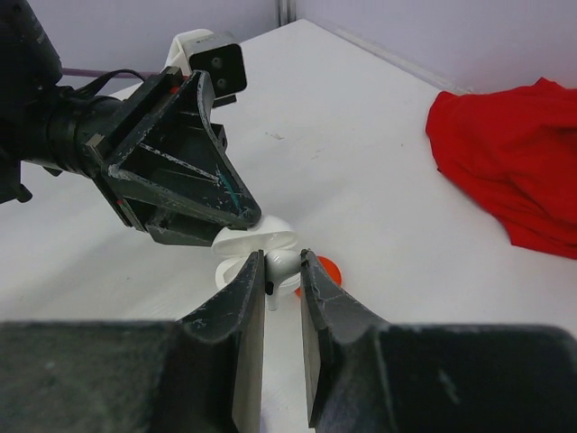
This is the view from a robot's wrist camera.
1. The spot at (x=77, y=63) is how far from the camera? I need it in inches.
22.1 in
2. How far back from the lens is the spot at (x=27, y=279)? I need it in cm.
36.8 cm
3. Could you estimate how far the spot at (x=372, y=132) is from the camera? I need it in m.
0.493 m
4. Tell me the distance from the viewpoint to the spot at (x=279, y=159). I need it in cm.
46.8 cm
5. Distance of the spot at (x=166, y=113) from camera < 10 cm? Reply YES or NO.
NO
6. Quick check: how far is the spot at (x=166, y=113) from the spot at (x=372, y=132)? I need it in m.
0.349 m
